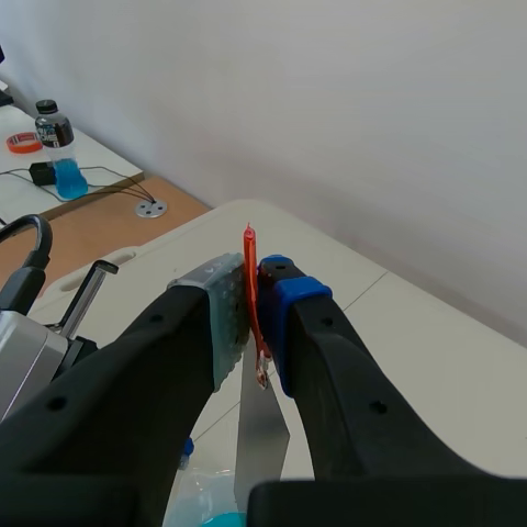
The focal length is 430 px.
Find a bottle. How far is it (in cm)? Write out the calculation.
Pixel: (54, 129)
Endpoints: (44, 100), (77, 197)
Size in the image = √((77 - 44)² + (197 - 100)²) = 102 px
Physical size ≈ 22.5 cm
Depth = focal length · physical size / size in the image = 430 · 22.5 / 102 = 94.9 cm
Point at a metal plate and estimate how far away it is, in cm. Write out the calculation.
Pixel: (147, 209)
Endpoints: (135, 209), (166, 209)
Size in the image = 166 - 135 = 31 px
Physical size ≈ 7.4 cm
Depth = focal length · physical size / size in the image = 430 · 7.4 / 31 = 102.6 cm
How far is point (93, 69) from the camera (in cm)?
108.5
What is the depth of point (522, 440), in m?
0.425
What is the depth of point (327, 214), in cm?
81.6
